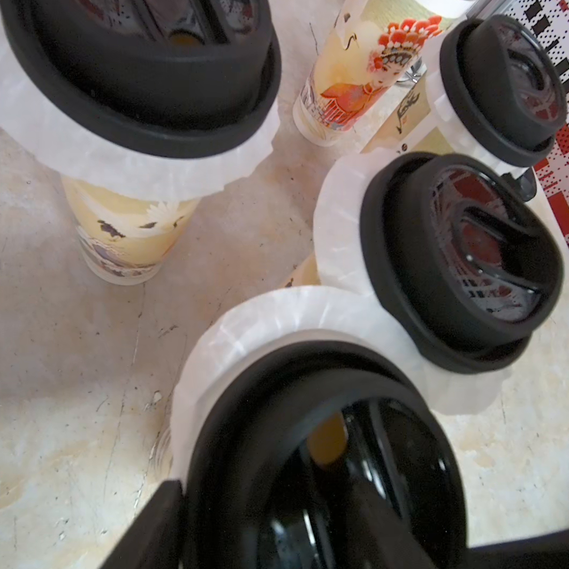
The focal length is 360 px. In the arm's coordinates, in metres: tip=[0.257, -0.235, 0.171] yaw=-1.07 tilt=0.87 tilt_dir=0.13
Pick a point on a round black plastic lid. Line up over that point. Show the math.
Round black plastic lid: pixel (501, 81)
Where the gripper would land: (262, 498)
Gap right in the picture ~ 0.129 m
Gap up in the picture ~ 0.173 m
Picture right, in the arm's axes = (cos(yaw), sin(yaw)) = (cos(-1.07), sin(-1.07)) = (0.480, -0.877)
Picture up, in the arm's axes = (-sin(yaw), cos(yaw)) = (0.877, 0.480)
Move = gap right * picture right + gap up * picture up = 0.129 * (0.480, -0.877) + 0.173 * (0.877, 0.480) = (0.214, -0.030) m
Goal = tip + move = (0.257, -0.235) + (0.214, -0.030) = (0.471, -0.265) m
Distance to move = sqrt(0.214**2 + (-0.030)**2) = 0.216 m
Lined up before moving (within 0.02 m)? 0.216 >= 0.02, so no
